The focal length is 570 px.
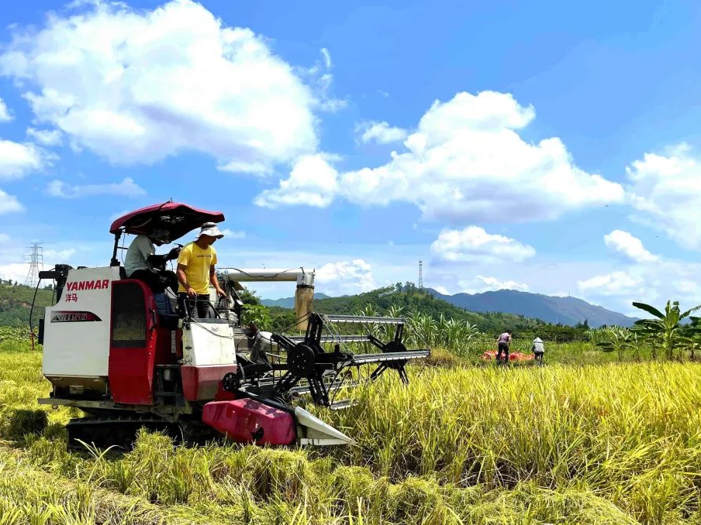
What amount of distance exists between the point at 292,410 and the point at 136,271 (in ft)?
8.26

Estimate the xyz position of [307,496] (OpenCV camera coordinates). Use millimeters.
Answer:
(-296, 1614, 3912)

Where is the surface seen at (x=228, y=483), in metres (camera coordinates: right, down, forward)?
(-0.95, 1.73, 4.43)

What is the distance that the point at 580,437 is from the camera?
15.3ft

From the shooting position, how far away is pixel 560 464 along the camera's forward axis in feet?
14.7

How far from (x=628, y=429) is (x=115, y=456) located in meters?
5.04

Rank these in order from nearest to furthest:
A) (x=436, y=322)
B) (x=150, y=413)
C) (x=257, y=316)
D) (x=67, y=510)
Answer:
1. (x=67, y=510)
2. (x=150, y=413)
3. (x=257, y=316)
4. (x=436, y=322)

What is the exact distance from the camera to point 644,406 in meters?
5.35

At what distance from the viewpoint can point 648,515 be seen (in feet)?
12.4

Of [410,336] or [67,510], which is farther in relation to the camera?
[410,336]

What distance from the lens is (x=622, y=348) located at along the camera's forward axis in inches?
846

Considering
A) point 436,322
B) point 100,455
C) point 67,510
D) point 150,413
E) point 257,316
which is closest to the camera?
point 67,510

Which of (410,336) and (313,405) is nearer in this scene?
(313,405)

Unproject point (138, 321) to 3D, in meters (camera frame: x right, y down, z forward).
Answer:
(-2.32, 0.65, 6.23)

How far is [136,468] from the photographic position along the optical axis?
4712 mm

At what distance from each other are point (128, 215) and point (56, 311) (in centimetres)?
152

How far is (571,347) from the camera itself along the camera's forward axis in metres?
27.6

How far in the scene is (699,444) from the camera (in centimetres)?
457

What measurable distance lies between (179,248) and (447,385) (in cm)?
368

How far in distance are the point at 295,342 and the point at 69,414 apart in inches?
186

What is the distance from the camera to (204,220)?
23.5 ft

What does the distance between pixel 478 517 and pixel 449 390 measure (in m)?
2.55

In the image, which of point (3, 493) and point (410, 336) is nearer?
point (3, 493)
